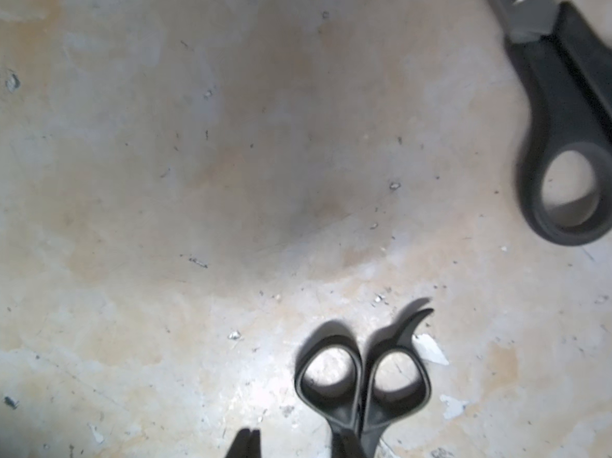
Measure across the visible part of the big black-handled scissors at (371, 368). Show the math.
Real size ~ 6.0 cm
Edges: (325, 419), (428, 308)
Size in the image = sqrt((428 - 325)**2 + (419 - 308)**2) = 151 px
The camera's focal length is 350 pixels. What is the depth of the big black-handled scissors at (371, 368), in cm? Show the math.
Depth = focal length * real size / size in the image = 350 * 6.0 / 151 = 13.9 cm
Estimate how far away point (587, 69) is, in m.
0.108
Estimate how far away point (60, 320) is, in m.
0.143
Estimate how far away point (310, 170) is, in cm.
12.4
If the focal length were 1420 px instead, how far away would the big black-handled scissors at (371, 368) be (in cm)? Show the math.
Depth = focal length * real size / size in the image = 1420 * 6.0 / 151 = 56.4 cm
